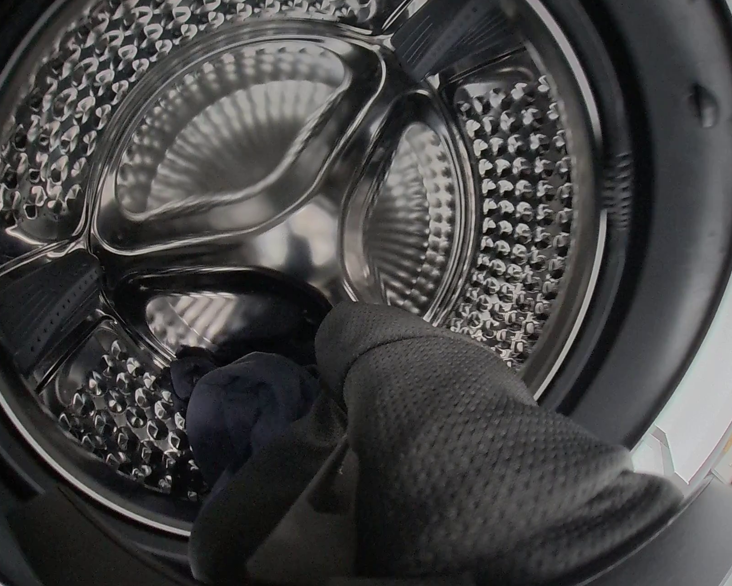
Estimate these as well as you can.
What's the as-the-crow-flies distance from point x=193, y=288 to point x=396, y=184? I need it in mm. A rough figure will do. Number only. 273
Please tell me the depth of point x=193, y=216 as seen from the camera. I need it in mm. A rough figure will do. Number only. 210
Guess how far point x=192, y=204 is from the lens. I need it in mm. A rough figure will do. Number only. 207
